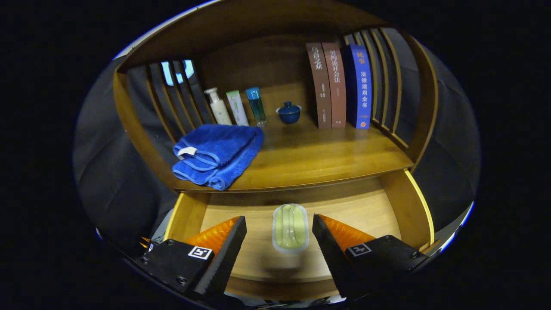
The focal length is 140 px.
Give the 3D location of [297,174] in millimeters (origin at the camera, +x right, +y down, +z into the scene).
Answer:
(32, 26, 237)

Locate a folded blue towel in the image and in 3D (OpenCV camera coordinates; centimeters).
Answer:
(217,153), at (-10.6, -1.6, 23.0)

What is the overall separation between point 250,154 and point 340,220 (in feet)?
0.828

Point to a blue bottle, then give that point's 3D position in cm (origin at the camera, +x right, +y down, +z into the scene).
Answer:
(256,106), at (-6.3, -17.7, 37.0)

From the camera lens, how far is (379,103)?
0.269 m

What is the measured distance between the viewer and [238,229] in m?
0.111

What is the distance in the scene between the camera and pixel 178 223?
21.6 cm

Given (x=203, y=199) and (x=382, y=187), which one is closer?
(x=382, y=187)

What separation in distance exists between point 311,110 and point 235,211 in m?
0.432

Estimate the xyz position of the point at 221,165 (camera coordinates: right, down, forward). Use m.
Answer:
(-0.100, 0.008, 0.232)

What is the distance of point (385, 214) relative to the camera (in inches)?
8.98

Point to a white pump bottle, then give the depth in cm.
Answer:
(218, 106), 36.1 cm

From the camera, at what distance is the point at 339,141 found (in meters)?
0.290

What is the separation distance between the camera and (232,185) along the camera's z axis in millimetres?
238

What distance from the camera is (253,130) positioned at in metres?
0.293

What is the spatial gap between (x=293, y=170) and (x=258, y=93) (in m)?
0.266

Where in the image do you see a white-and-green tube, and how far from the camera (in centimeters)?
[237,107], 37.2 centimeters

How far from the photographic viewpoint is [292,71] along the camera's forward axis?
1.169ft

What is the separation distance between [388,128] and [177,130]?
53.2 cm

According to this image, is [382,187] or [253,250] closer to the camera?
[253,250]

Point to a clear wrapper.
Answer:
(290, 227)

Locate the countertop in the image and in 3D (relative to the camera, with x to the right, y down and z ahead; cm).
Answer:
(327, 159), at (9.1, -0.3, 25.1)

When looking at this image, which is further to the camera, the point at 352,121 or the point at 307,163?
the point at 352,121
